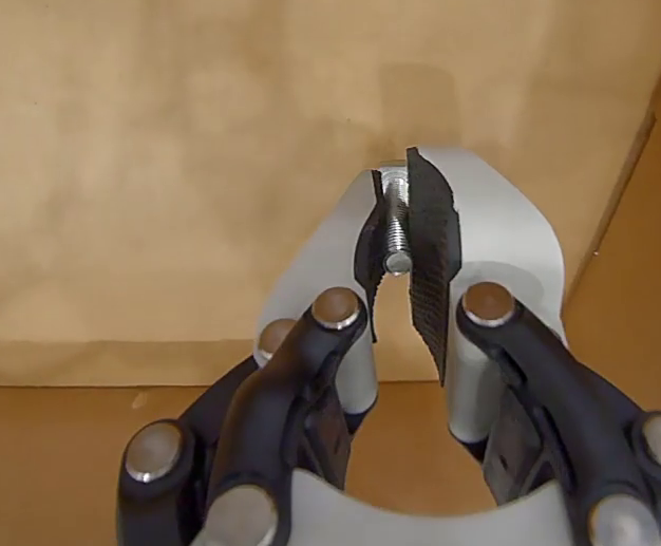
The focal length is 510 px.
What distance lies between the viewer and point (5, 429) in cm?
20.5

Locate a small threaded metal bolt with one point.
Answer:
(395, 231)

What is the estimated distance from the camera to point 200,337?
0.199 meters

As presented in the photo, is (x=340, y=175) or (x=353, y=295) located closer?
(x=353, y=295)

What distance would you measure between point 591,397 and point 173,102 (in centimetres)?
11.9

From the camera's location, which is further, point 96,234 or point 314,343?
point 96,234

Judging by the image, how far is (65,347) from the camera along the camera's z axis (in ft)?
0.664

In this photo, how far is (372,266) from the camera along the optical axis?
0.113 meters

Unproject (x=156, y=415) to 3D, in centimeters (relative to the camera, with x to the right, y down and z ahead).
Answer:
(-6.1, 5.0, 21.0)

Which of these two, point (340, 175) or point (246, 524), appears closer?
point (246, 524)

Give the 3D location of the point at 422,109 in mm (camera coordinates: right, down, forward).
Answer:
(23, -44, 135)

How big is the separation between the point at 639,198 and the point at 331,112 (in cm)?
9.8

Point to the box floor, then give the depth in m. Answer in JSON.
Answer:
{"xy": [105, 67], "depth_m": 0.130}

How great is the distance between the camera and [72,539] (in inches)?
7.07

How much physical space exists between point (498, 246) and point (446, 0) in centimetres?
6.4

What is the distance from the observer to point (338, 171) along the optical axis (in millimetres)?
150

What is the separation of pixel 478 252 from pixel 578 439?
0.133ft

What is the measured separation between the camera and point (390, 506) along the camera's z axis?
0.185 meters

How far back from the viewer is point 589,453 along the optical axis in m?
0.064
